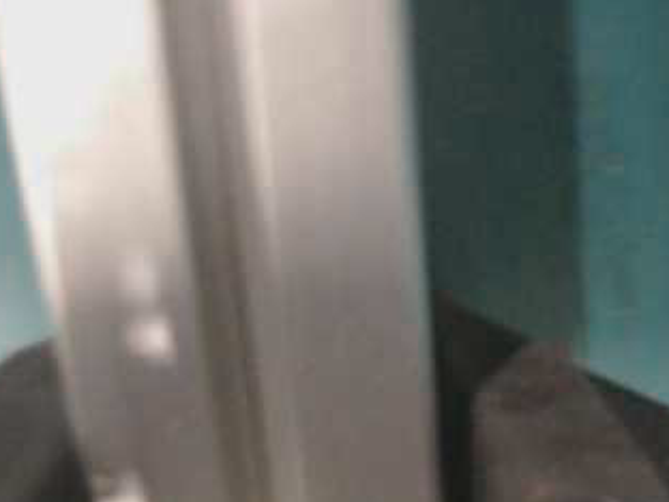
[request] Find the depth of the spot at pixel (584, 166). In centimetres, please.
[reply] 15.7 centimetres or so.
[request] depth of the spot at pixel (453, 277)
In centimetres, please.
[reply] That's 16.3 centimetres.
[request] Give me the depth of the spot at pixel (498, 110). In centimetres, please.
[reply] Approximately 15.5 centimetres.
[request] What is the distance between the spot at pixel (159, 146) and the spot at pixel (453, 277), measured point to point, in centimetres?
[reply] Roughly 6.2 centimetres.
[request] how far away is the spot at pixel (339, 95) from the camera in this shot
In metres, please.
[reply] I'd estimate 0.107 metres.
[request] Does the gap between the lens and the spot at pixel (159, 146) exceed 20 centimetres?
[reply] no
